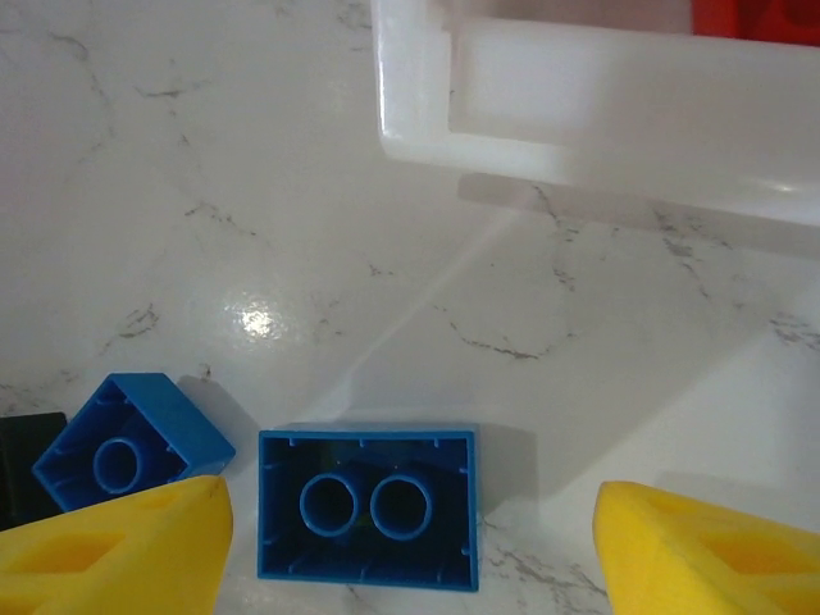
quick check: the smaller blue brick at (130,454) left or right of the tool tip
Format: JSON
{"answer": "left"}

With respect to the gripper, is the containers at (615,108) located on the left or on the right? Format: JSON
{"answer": "right"}

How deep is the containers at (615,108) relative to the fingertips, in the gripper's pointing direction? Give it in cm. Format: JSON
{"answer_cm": 2.6}

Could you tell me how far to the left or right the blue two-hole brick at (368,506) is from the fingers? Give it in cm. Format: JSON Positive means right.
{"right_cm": -1.0}

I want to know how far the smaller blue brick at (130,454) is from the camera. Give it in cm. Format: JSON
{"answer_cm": 12.4}

